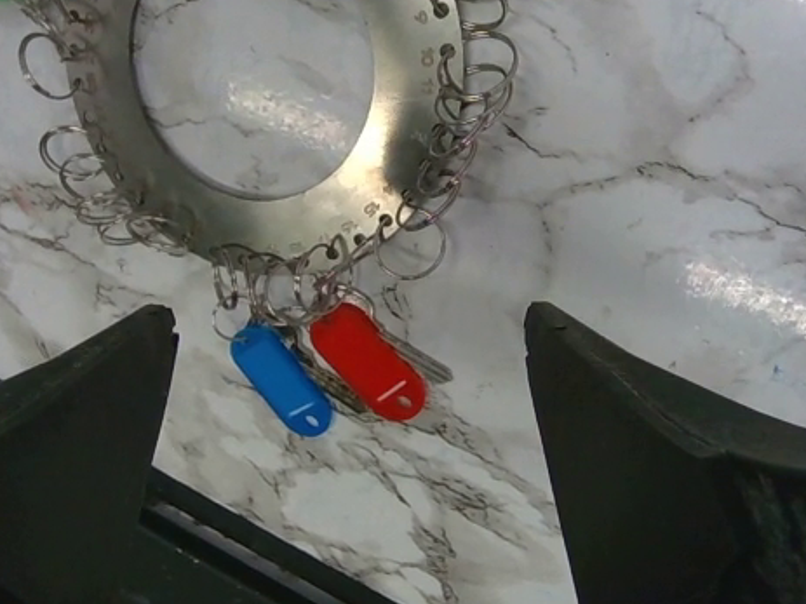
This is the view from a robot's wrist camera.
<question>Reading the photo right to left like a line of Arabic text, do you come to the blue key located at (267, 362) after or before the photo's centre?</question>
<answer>after</answer>
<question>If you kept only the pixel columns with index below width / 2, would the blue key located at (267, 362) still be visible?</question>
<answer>yes</answer>
